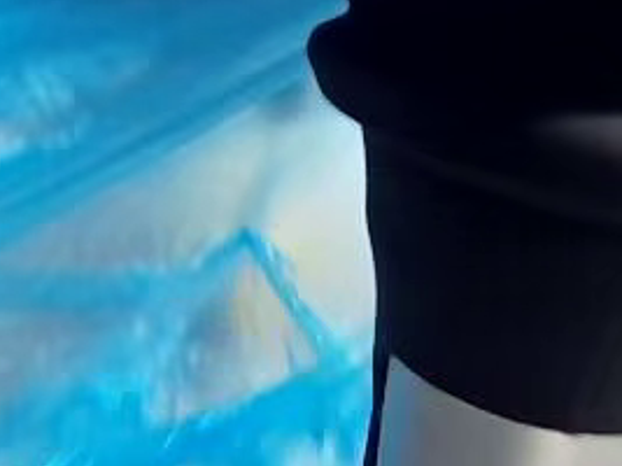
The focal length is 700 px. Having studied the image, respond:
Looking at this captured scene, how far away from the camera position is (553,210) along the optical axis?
0.094 metres

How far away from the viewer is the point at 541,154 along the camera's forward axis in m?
0.091

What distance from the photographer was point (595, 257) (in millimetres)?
96

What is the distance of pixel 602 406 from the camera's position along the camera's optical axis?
0.343 feet

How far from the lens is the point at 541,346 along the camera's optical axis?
0.340 feet

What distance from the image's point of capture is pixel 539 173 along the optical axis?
92mm

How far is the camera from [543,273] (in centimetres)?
10.0

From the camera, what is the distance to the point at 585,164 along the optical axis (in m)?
0.089

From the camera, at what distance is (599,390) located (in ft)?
0.340

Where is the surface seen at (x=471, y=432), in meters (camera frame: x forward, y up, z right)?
(0.110, -0.031, 0.025)
